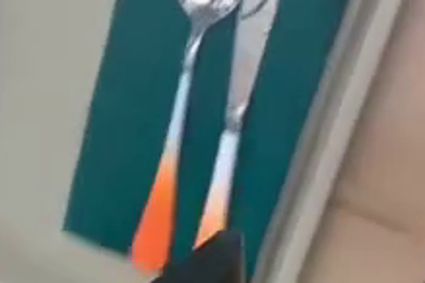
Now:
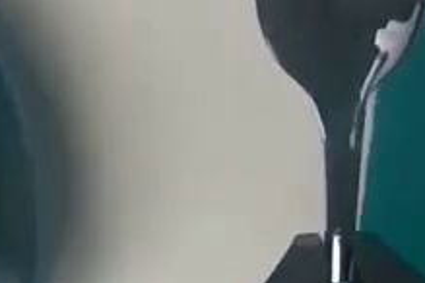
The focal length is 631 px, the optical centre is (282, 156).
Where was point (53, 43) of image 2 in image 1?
out of view
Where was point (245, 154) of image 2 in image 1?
[42, 38]
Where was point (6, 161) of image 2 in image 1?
out of view
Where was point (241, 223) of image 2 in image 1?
[32, 80]
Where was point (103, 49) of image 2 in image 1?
out of view
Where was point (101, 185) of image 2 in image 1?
out of view
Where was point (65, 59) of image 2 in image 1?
out of view
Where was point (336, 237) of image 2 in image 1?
on the gripper
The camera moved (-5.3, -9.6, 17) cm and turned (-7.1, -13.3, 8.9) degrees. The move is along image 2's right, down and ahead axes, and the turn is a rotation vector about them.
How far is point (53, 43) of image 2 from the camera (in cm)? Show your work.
In image 1: out of view, so can't triangulate
Depth: about 22.5 cm
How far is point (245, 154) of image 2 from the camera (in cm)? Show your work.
In image 1: (42, 38)
Lens distortion: small
Without the rotation = (42, 38) rotated by (7.1, 13.3, -8.9) degrees = (174, -9)
Shift in y = -9 - 154 = -163 px
Pixels from centre = -9 - 156 = -165 px
Depth = (focal length * move down - pixels from centre * move ahead) / shift = (631 * (-9.6) - (-165) * 17) / (-163) = (-6057.6 - (-2805)) / (-163) = -3252.6 / (-163) = 20.0 cm
